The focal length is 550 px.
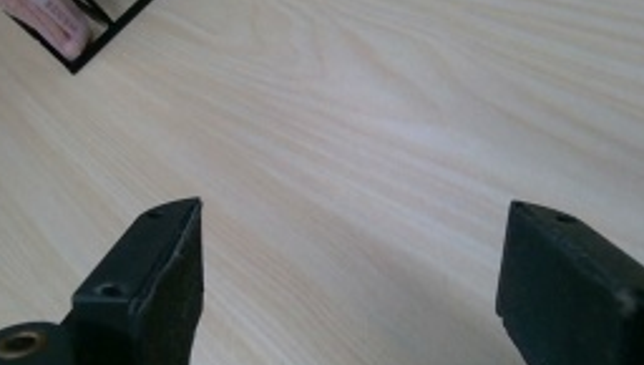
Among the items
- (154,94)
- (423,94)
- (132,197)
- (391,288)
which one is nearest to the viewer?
(391,288)

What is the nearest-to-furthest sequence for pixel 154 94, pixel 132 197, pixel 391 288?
pixel 391 288 → pixel 132 197 → pixel 154 94

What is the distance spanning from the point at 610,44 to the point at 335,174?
0.342 feet

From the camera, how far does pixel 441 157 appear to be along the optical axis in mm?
191

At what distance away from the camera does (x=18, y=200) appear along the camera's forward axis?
0.25m

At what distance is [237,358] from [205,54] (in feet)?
0.49

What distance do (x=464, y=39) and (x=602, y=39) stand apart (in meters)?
0.05

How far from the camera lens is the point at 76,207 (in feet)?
0.78

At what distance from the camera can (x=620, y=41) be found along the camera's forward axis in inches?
7.54

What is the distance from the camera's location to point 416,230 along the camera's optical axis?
0.592ft

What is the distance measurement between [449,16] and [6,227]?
0.22 meters

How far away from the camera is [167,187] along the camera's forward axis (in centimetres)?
22.7

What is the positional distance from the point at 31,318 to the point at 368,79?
0.547 ft

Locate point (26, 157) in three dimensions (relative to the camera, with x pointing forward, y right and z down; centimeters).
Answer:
(26.9, -14.9, -1.3)

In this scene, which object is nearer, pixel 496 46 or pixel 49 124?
pixel 496 46

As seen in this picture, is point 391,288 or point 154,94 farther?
point 154,94

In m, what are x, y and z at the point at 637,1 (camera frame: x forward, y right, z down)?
(0.198, 0.111, -0.064)

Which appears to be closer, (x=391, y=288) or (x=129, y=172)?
(x=391, y=288)

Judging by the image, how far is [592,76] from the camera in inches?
7.40

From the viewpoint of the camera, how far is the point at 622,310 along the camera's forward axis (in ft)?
0.23

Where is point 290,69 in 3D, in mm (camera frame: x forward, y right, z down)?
(238, -14, -49)

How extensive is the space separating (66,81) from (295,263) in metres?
0.18

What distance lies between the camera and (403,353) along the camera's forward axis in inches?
6.35
